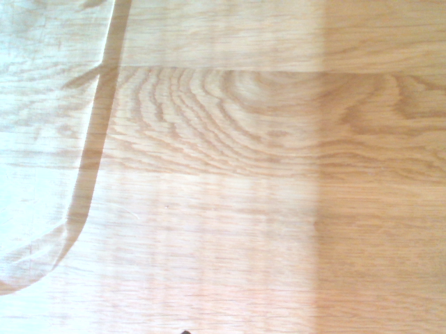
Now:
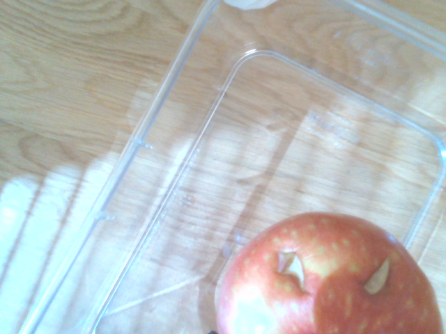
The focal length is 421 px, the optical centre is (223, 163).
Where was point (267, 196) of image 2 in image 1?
out of view
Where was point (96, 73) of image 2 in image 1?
out of view
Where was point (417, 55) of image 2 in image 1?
out of view
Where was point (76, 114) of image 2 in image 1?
out of view
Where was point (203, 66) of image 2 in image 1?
out of view
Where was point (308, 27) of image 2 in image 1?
out of view
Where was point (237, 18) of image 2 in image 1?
out of view
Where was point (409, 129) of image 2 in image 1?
out of view
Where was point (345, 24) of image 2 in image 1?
out of view
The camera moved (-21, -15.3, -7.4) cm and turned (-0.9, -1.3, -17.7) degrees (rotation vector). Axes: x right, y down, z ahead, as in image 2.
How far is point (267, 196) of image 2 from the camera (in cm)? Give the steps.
Match in image 1: out of view, so can't triangulate
Depth ≈ 26.6 cm
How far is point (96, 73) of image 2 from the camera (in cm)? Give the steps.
Match in image 1: out of view, so can't triangulate
Depth ≈ 26.4 cm
